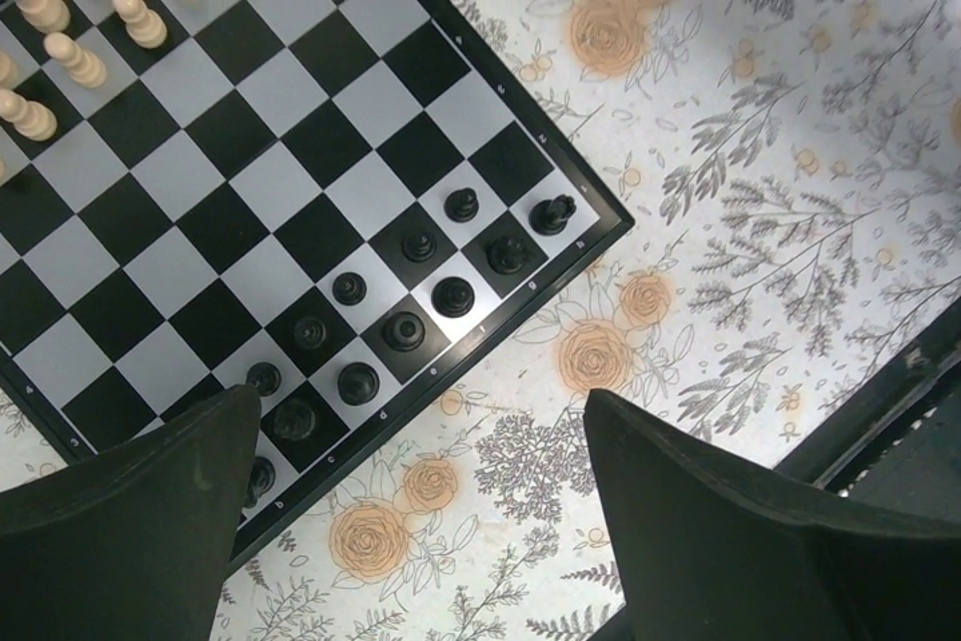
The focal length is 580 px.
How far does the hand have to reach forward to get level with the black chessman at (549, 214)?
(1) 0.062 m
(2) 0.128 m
(2) 0.128 m
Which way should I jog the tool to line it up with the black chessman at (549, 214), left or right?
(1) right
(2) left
(1) right
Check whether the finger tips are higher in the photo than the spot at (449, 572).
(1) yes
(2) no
(1) yes
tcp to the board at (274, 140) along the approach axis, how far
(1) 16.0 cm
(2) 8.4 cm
(1) 16.0 cm
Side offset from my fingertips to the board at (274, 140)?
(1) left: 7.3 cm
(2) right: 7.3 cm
(1) left: 7.3 cm
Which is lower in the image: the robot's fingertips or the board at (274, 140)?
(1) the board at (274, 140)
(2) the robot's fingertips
(2) the robot's fingertips
